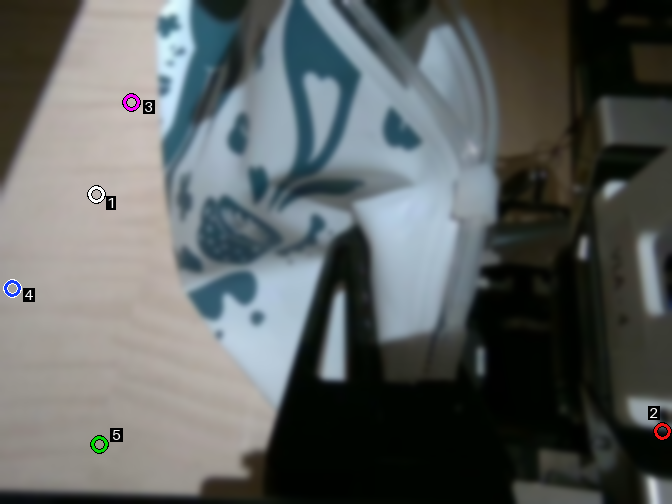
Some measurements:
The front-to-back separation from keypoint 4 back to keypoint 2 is 12.9 centimetres.
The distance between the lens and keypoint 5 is 17.1 centimetres.
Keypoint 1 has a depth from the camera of 21.0 centimetres.
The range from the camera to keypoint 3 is 22.9 centimetres.
